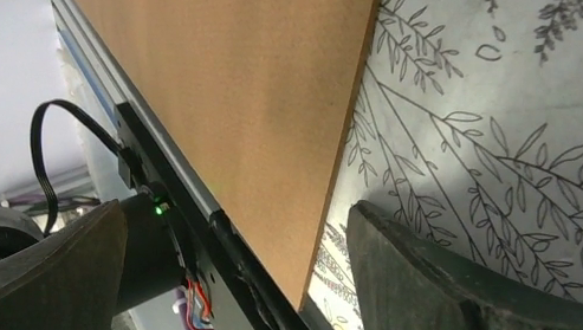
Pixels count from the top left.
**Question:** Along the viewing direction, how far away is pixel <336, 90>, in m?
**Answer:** 0.14 meters.

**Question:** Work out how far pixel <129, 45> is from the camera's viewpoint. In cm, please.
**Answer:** 29 centimeters.

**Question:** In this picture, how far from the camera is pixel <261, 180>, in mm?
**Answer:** 199 millimeters.

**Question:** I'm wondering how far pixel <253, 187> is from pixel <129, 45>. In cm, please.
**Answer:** 14 centimeters.

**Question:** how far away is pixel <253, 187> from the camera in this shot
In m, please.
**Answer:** 0.21 meters.

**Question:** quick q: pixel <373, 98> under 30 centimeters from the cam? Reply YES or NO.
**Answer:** YES.

